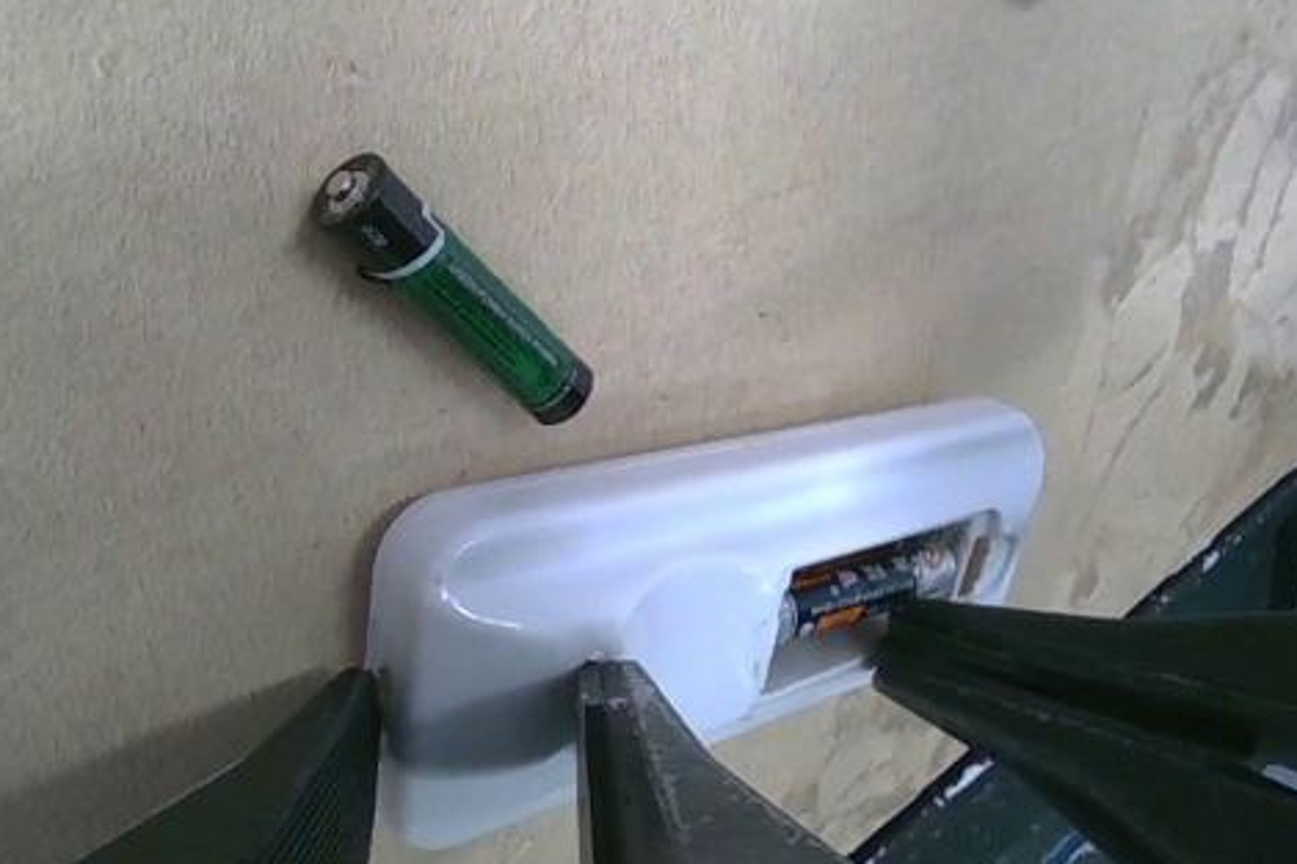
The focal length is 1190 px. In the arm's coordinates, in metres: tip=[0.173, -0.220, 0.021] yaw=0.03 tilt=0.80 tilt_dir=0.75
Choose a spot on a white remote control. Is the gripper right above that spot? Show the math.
White remote control: pixel (696, 542)
Where the gripper would land: (492, 679)
Offset right in the image ≈ 0.032 m
Offset up in the image ≈ 0.011 m
Image right, in the arm's axes = (cos(yaw), sin(yaw)) = (cos(0.03), sin(0.03)) = (1.000, 0.030)
Image up, in the arm's axes = (-sin(yaw), cos(yaw)) = (-0.030, 1.000)
Move = offset right * image right + offset up * image up = 0.032 * (1.000, 0.030) + 0.011 * (-0.030, 1.000) = (0.032, 0.012) m
Target = tip + move = (0.173, -0.220) + (0.032, 0.012) = (0.205, -0.208) m
Distance to move = sqrt(0.032^2 + 0.012^2) = 0.034 m
Lined up (within 0.02 m)? 0.034 >= 0.02, so no
